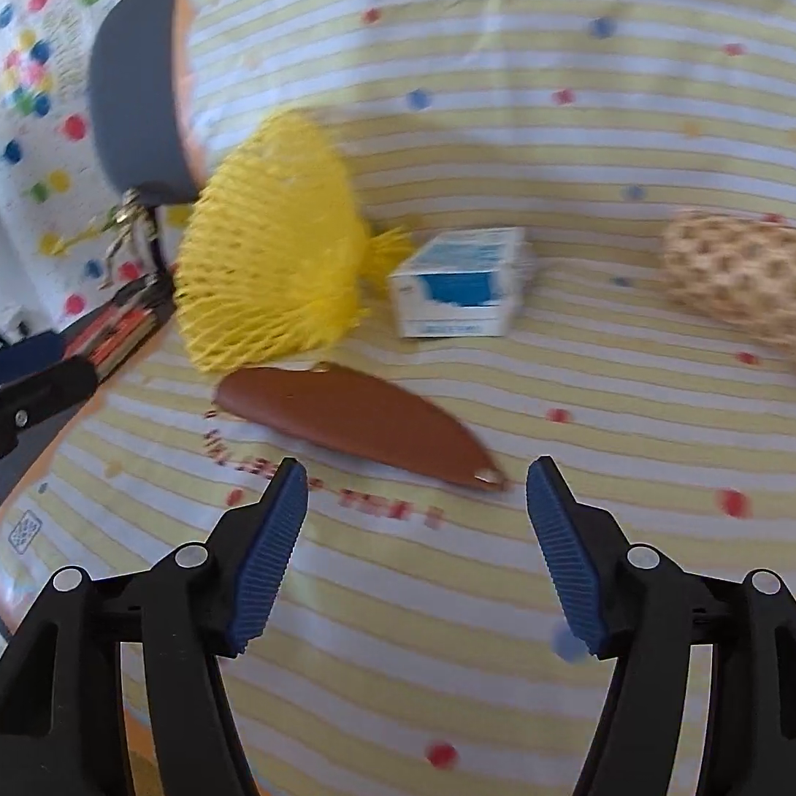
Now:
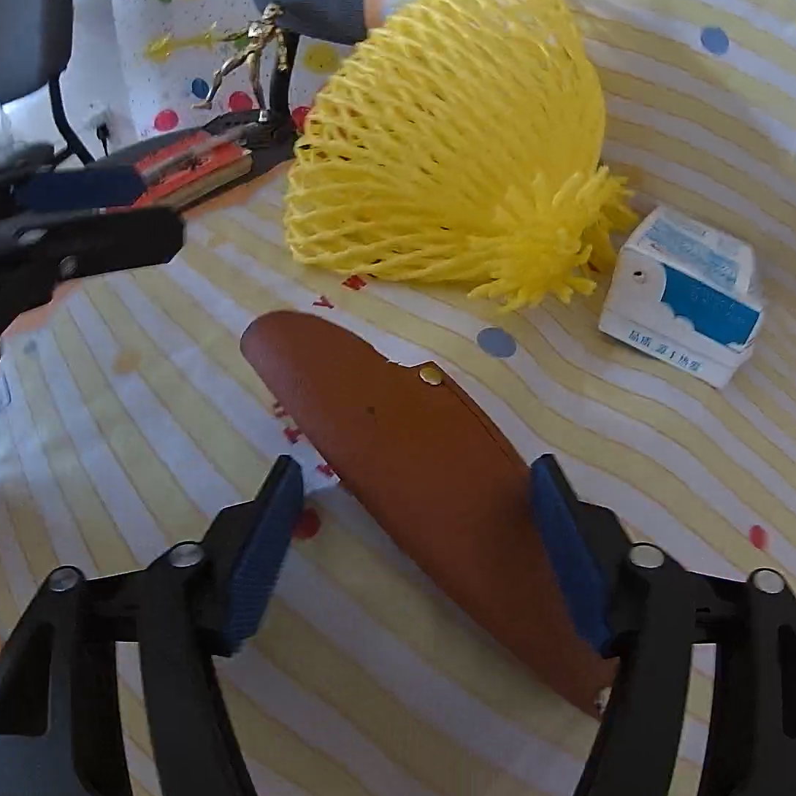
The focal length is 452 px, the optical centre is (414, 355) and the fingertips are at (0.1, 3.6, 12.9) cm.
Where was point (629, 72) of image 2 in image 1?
[372, 152]
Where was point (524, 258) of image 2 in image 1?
[318, 312]
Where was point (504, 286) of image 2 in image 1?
[316, 337]
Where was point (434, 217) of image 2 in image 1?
[269, 311]
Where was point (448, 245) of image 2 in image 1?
[283, 325]
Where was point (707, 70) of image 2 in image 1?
[421, 123]
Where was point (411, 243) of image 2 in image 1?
[262, 332]
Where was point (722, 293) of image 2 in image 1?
[472, 272]
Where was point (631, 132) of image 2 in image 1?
[394, 192]
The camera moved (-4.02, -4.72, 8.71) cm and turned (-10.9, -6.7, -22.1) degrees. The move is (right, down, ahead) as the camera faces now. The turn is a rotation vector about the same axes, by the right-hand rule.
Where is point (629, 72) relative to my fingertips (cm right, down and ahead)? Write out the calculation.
Same point in image 1: (372, 152)
Lens distortion: too large to triangulate
Depth ≈ 18.0 cm
Right of the camera ≈ 11.2 cm
Down from the camera ≈ -14.7 cm
From the fingertips = (right, down, depth) - fingertips = (11.2, -14.7, 18.0) - (0.1, 3.6, 12.9) = (11.1, -18.3, 5.1) cm
Is that point where the fingertips would close? no
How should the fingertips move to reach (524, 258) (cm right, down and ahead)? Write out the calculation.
Same point in image 1: (318, 312)
Lens distortion: small
Without the rotation = (318, 312) rotated by (10.9, 6.7, 22.1) degrees = (409, 202)
Parallax in x = 409 - 524 = -115 px
Pixels from centre = 409 - 414 = -5 px
Depth = (focal length × move right - pixels from centre × move ahead) / parallax = (452 × (-4.02) - (-5) × 8.71) / (-115) = (-1817.04 - (-43.55)) / (-115) = -1773.49 / (-115) = 15.4 cm
Right of the camera ≈ 3.9 cm
Down from the camera ≈ -3.5 cm
From the fingertips = (right, down, depth) - fingertips = (3.9, -3.5, 15.4) - (0.1, 3.6, 12.9) = (3.8, -7.1, 2.5) cm
Is that point where the fingertips would close? no
